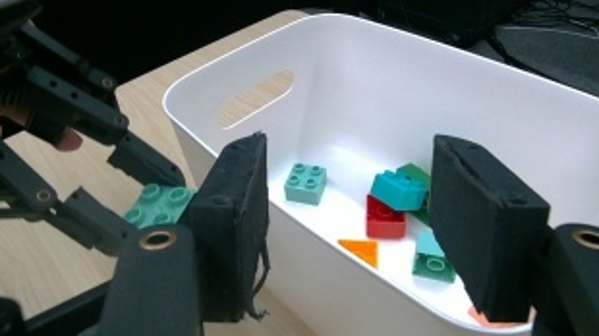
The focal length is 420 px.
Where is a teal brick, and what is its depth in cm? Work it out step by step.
Pixel: (304, 184)
Edges: (301, 202), (309, 164)
Span in pixels = √((309 − 301)² + (202 − 164)²) = 39 px
True span ≈ 3.6 cm
Depth = focal length × true span ÷ span in pixels = 420 × 3.6 ÷ 39 = 38.8 cm
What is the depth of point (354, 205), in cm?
38.3
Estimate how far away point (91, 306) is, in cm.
6.3
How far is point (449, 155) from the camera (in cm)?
8.9
